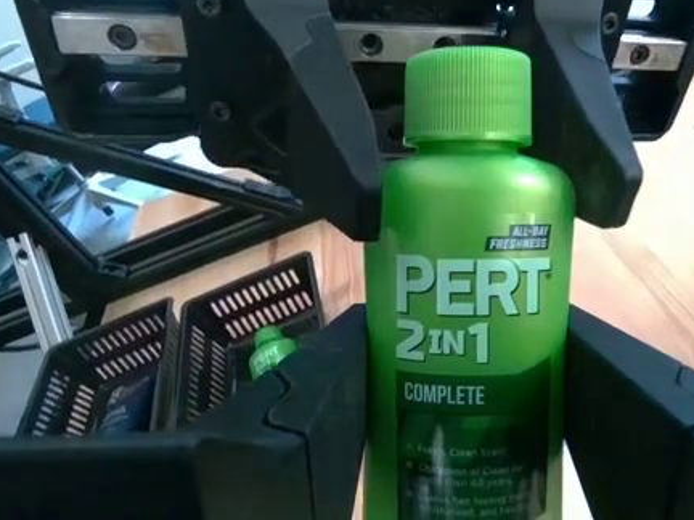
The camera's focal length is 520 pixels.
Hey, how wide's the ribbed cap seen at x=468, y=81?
The ribbed cap seen at x=468, y=81: about 0.015 m.

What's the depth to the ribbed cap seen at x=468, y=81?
Looks like 0.084 m.

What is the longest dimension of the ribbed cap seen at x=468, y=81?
0.021 m end to end.

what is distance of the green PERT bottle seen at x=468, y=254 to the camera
Looks like 0.080 m.

